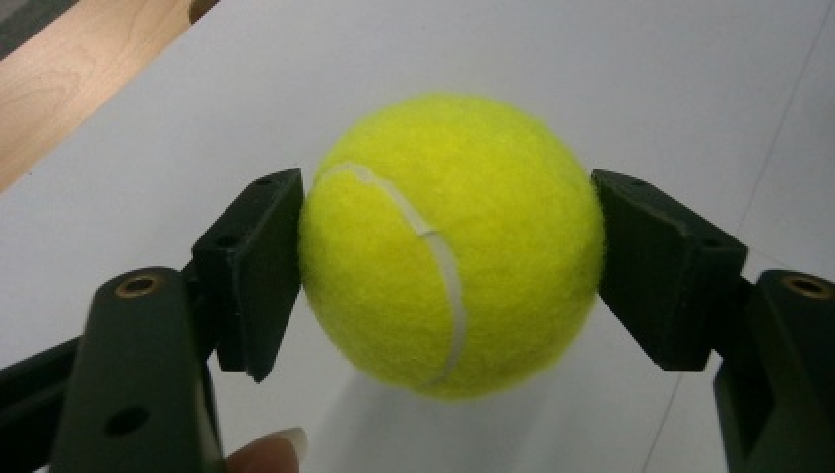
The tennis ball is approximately 2.6 inches in width.
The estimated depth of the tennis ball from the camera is 3.1 inches.
